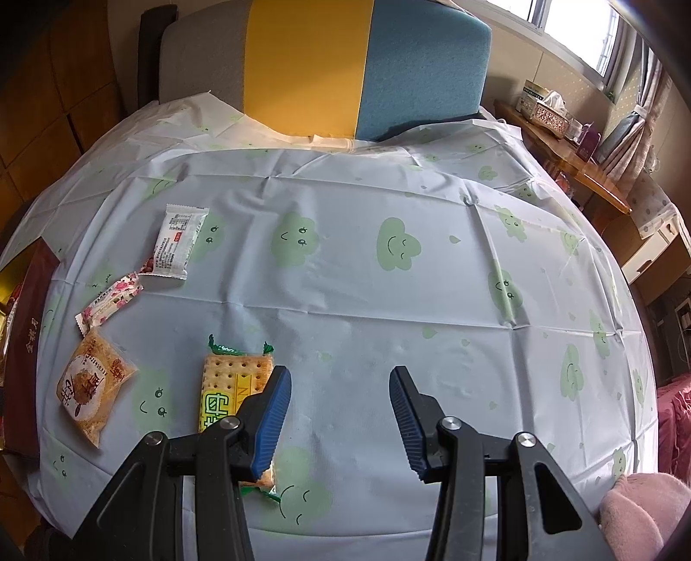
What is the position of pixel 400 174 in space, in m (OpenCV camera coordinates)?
(0.077, -0.161, 0.304)

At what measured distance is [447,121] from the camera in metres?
0.625

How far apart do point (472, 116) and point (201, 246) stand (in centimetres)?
83.9

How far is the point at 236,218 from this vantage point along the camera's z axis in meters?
0.244

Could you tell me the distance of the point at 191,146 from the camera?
1.212ft

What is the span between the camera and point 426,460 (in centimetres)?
6.4

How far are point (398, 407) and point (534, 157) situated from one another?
0.830 metres

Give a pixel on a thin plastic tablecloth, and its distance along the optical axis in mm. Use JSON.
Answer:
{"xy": [389, 302], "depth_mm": 214}

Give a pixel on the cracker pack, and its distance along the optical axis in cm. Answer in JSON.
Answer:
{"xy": [229, 388], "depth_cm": 15.1}

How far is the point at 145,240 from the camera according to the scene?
22.0cm

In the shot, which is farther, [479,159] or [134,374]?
[479,159]

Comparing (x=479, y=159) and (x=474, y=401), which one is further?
(x=479, y=159)

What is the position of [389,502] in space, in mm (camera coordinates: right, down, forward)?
(33, 132, 135)

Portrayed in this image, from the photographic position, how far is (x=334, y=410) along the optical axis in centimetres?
16.7

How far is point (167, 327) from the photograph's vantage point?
18.2 cm

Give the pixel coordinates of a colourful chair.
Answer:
(345, 64)

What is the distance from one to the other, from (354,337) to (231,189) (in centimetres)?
21.5

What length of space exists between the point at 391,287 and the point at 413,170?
0.197m

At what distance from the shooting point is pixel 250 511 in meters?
0.124
